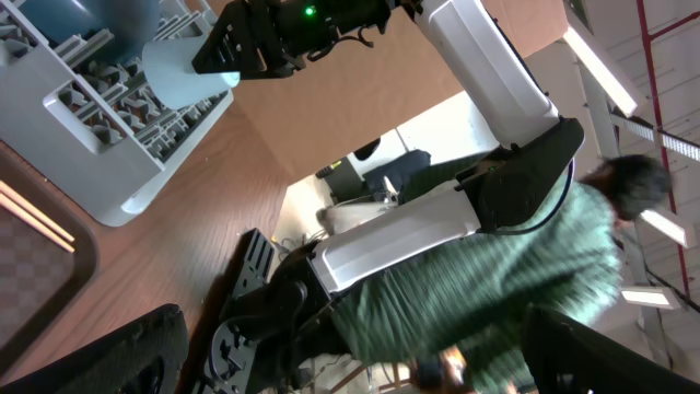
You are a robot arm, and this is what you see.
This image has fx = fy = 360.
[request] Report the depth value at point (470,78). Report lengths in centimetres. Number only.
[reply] 36.6
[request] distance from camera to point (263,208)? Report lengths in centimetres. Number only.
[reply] 75.5
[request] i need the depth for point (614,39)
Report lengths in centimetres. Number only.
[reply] 291.8
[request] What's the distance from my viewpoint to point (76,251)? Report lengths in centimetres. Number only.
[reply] 33.8
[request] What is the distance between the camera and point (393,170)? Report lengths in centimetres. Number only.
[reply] 371.0
